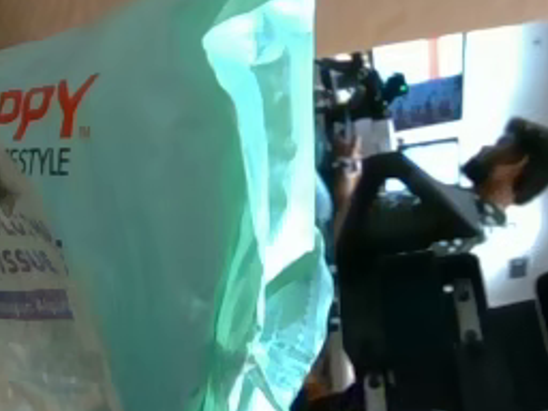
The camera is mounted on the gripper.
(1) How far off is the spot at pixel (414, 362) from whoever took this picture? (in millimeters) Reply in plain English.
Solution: 313 mm or so.
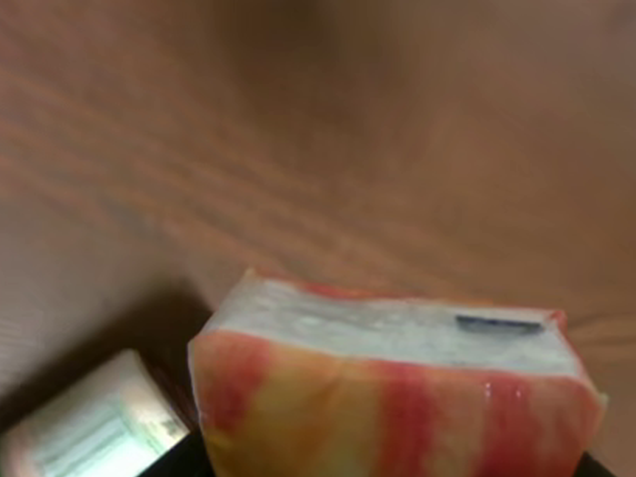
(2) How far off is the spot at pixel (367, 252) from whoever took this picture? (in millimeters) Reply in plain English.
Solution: 333 mm or so.
